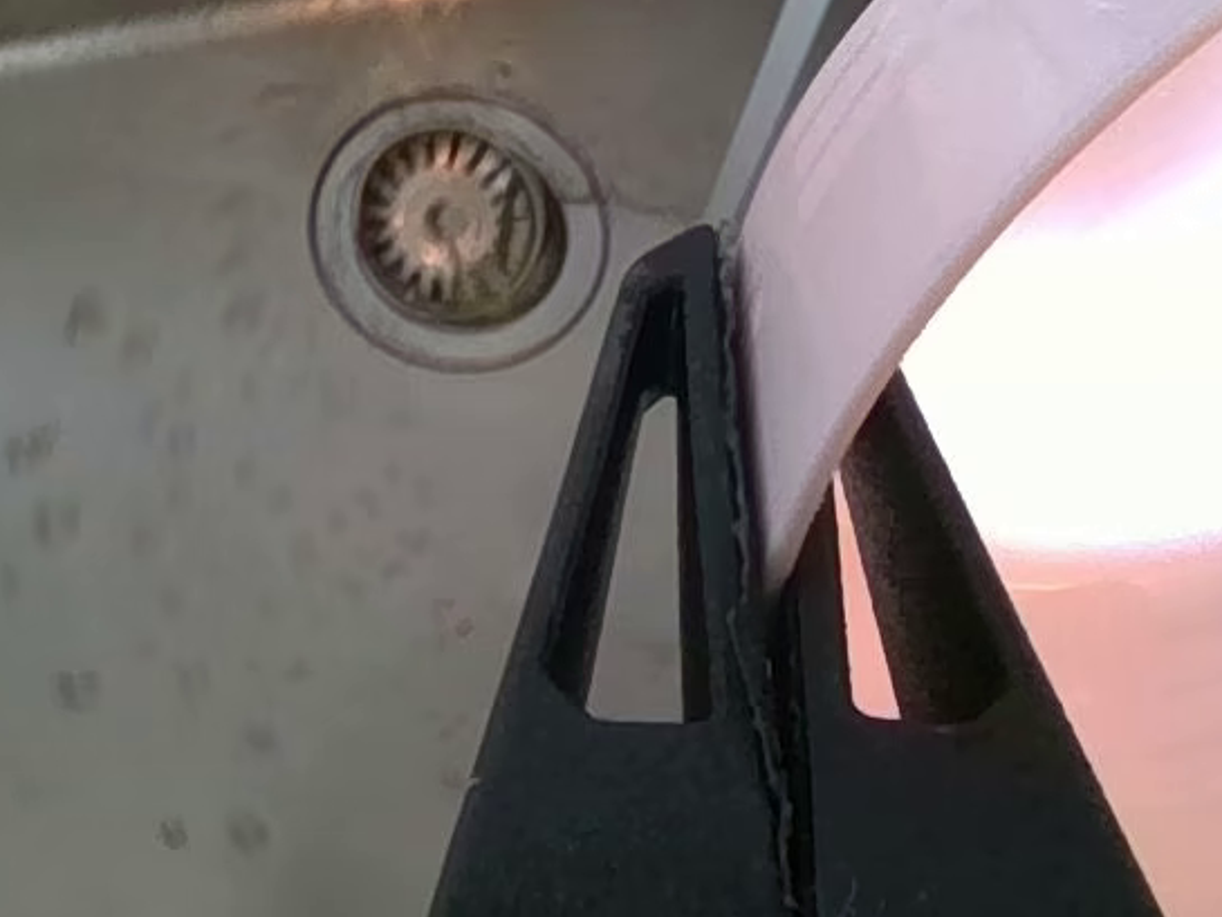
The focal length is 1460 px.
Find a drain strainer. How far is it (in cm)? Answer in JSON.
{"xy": [458, 214], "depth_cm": 58.3}
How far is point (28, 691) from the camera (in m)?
0.498
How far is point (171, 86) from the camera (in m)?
0.579
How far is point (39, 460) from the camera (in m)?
0.525
